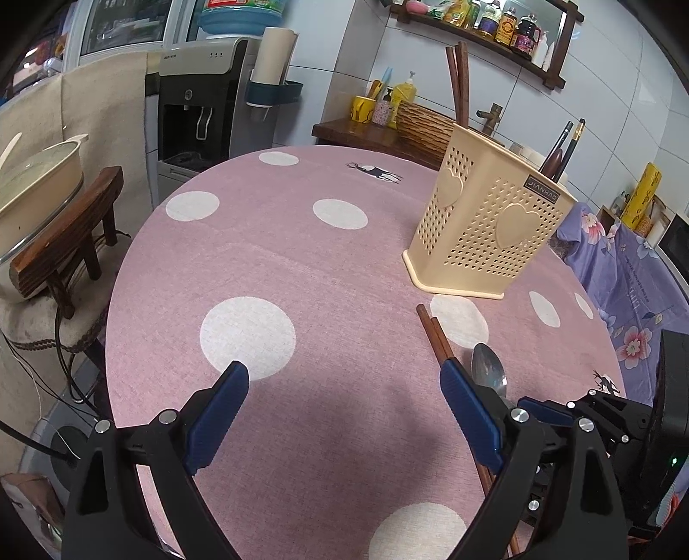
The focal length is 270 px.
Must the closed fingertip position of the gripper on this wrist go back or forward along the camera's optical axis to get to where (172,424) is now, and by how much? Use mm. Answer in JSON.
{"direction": "back", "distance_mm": 68}

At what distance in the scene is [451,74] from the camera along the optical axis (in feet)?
0.517

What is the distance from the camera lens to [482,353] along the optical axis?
0.624ft

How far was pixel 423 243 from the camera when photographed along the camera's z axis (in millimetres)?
249

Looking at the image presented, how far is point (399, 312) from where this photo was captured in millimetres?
226

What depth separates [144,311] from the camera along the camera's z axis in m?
0.161

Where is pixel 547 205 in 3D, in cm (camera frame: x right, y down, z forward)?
(18.6, -7.7, 18.2)

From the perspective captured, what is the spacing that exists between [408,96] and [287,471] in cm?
117.5

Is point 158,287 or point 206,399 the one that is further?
point 158,287

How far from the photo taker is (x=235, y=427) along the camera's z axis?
13.0 cm

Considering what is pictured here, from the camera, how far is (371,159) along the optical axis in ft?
1.701

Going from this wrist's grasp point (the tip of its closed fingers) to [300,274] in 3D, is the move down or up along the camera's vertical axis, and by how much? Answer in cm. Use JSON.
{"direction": "up", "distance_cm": 4.8}

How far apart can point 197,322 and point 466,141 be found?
0.250 m

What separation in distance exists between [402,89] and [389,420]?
3.683ft

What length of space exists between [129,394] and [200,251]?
0.144m

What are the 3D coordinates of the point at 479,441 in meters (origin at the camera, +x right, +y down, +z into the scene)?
(0.046, 0.052, 0.071)

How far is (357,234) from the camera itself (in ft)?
0.968

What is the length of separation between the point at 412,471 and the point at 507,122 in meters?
1.238

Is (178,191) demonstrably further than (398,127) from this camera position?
No

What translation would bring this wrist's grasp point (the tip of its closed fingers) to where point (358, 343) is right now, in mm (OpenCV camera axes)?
(10, 6, 64)

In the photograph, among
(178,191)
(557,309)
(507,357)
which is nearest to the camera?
(507,357)

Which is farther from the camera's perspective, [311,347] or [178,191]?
[178,191]

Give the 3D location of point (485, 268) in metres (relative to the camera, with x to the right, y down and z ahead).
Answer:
(0.143, -0.021, 0.242)

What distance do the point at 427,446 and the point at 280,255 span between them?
7.89 inches

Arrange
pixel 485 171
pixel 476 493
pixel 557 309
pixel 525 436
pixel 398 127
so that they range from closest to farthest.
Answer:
1. pixel 525 436
2. pixel 476 493
3. pixel 485 171
4. pixel 557 309
5. pixel 398 127

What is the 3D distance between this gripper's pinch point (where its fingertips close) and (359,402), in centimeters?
5.1

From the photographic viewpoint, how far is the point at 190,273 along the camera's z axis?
198 mm
